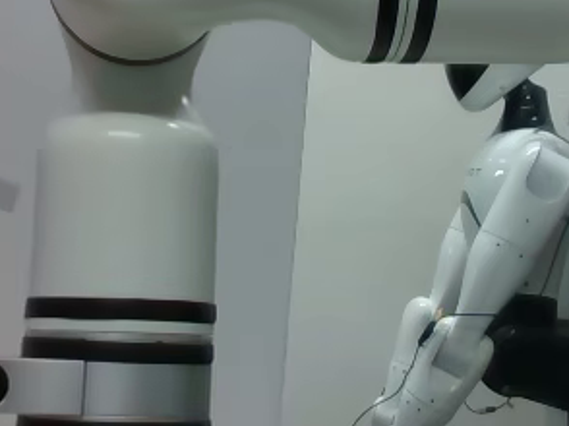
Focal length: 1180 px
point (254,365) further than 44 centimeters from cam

Yes.

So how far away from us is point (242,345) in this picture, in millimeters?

792 millimeters.

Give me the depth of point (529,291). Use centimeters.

203.1 centimeters.

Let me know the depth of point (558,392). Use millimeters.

1998 millimeters.

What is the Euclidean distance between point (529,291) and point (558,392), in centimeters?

17.4 centimeters.

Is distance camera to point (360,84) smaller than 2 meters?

No.

